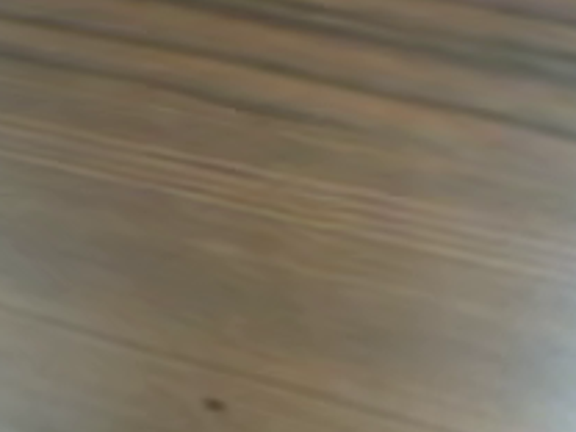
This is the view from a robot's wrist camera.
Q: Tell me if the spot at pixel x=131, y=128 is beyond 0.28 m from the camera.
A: No.
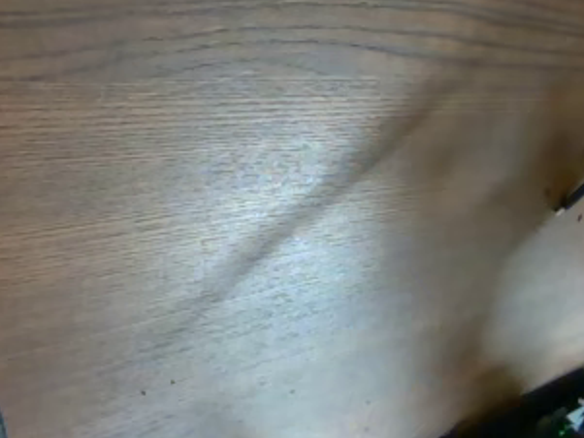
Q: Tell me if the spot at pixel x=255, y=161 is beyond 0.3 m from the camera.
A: No.
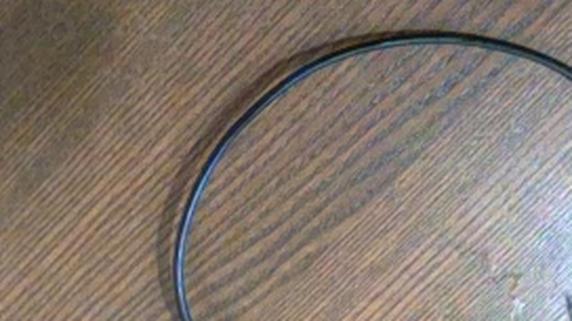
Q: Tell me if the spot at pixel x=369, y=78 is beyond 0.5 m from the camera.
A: No.
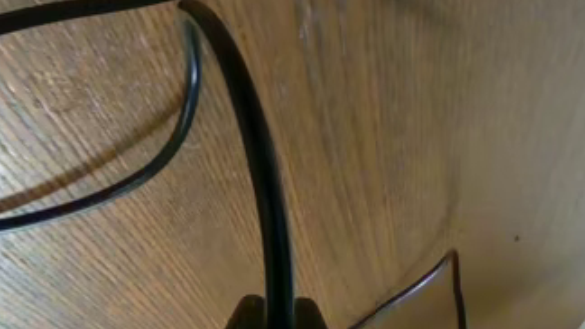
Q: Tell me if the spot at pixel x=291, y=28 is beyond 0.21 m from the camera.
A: No.
